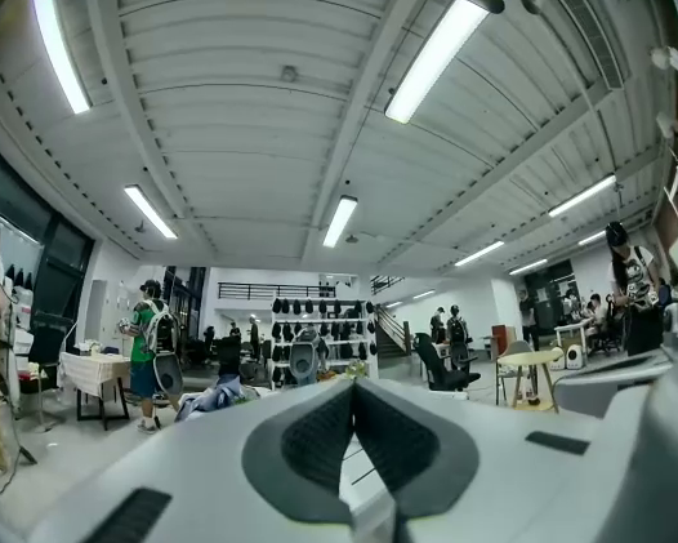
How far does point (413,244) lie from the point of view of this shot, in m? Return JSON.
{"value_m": 3.65}
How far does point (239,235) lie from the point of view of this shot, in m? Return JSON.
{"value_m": 3.29}
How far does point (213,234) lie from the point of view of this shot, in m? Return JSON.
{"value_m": 3.16}
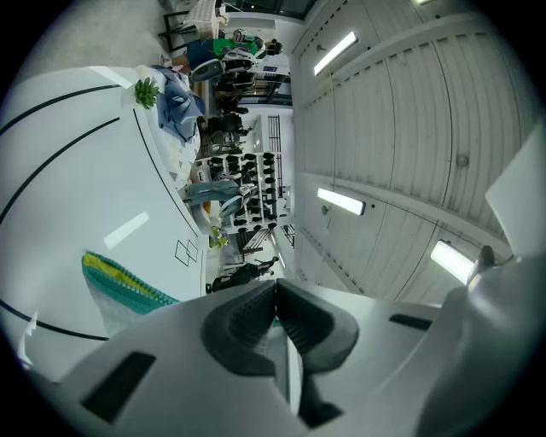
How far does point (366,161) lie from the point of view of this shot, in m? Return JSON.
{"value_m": 1.64}
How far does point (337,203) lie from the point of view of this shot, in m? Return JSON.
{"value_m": 2.01}
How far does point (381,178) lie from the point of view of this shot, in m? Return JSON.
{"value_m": 1.45}
